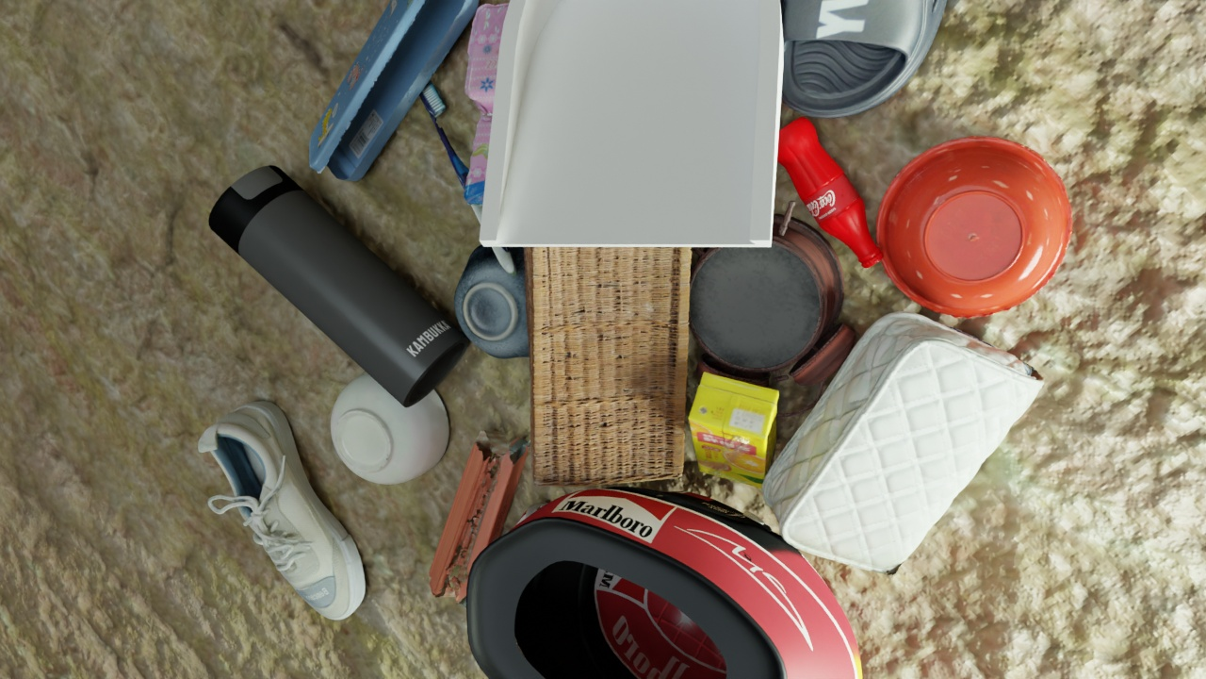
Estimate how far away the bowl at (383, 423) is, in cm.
80.9
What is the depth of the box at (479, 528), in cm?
80.6
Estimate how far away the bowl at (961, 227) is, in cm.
60.4
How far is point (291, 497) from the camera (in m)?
0.819
